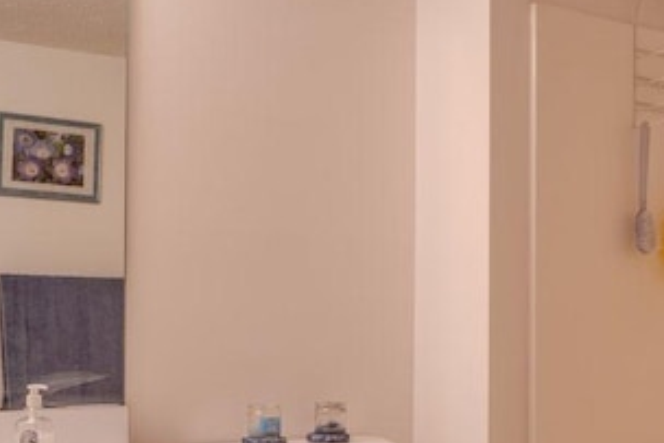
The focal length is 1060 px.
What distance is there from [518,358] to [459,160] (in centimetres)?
51

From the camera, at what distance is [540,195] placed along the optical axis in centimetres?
267

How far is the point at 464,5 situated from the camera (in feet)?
8.89

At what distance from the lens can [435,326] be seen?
2.71m

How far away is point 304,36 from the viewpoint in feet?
8.64

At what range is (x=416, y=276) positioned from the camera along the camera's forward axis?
2780 mm

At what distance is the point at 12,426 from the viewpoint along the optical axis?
208 cm

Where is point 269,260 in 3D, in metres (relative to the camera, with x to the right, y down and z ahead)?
(-0.15, 0.09, 2.52)

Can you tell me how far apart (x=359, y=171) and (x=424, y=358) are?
1.67 ft

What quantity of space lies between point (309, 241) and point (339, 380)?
36cm

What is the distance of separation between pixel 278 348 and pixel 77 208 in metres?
0.61

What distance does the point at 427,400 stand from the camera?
2.71 metres

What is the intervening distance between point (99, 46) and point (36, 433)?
2.77 feet

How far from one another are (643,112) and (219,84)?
3.84 feet

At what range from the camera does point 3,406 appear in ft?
6.83

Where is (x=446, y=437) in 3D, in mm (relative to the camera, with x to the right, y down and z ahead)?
(284, 539, 2644)

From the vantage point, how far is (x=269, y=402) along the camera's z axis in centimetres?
249

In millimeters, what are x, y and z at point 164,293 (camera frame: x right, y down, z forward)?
(-375, 161, 2350)

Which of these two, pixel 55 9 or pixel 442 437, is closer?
pixel 55 9
